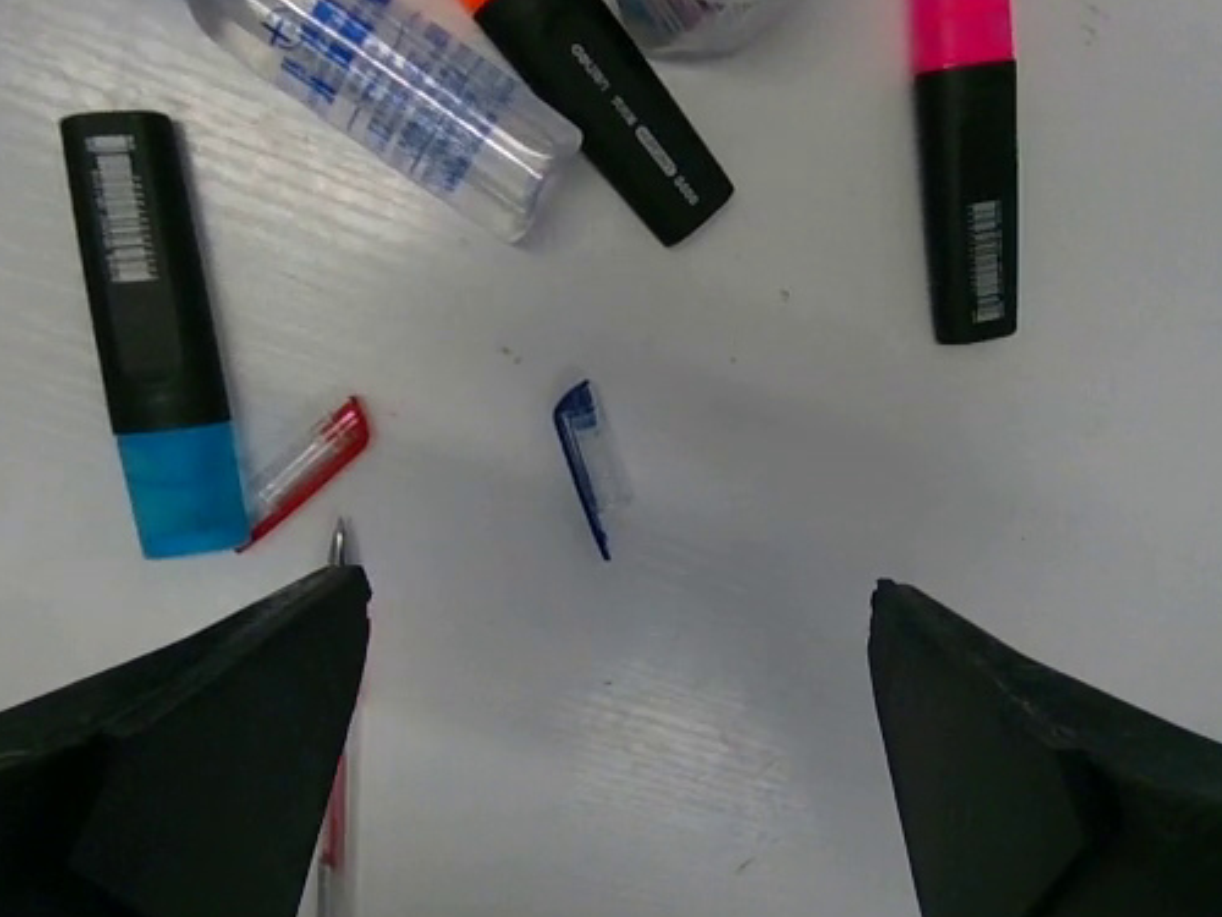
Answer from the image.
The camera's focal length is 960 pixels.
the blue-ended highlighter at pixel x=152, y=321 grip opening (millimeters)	26
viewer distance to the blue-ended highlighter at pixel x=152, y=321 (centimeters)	22
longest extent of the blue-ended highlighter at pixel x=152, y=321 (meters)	0.10
